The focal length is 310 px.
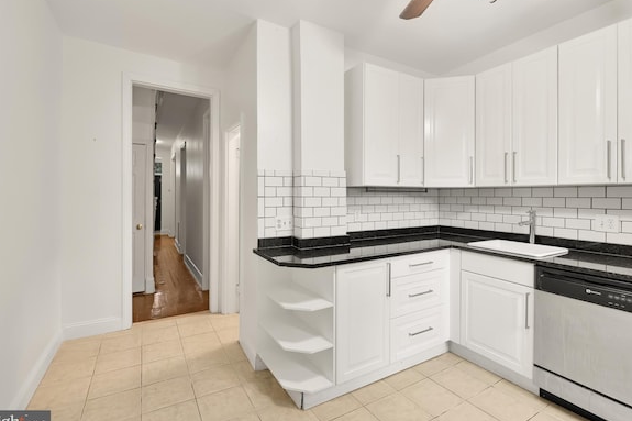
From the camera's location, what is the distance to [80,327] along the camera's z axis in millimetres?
2900

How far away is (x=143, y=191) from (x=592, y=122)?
4.61 m

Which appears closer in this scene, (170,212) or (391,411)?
(391,411)

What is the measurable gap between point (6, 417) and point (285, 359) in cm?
146

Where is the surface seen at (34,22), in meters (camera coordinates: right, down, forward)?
(-1.84, -1.24, 2.06)

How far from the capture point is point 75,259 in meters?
2.86

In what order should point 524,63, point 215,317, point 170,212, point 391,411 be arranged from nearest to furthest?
point 391,411
point 524,63
point 215,317
point 170,212

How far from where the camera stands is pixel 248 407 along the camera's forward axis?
196cm

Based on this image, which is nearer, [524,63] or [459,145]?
[524,63]

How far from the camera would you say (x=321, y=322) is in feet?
6.90

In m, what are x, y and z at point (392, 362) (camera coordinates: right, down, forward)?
(0.55, 1.08, 2.24)

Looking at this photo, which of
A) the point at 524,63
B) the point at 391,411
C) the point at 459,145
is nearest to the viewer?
the point at 391,411

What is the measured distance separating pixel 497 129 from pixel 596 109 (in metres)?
0.66

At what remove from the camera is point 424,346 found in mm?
2402

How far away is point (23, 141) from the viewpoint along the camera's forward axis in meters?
1.95

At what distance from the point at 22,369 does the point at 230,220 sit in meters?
1.85

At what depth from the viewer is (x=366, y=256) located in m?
2.08

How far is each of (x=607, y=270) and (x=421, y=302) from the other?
1123mm

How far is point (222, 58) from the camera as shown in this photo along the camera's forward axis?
305 centimetres

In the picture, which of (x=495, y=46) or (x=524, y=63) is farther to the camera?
(x=495, y=46)

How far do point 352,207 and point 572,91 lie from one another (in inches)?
71.8

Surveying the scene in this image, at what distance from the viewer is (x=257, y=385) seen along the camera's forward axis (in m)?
2.19

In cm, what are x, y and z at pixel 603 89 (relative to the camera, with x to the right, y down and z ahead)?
(184, -77, 189)
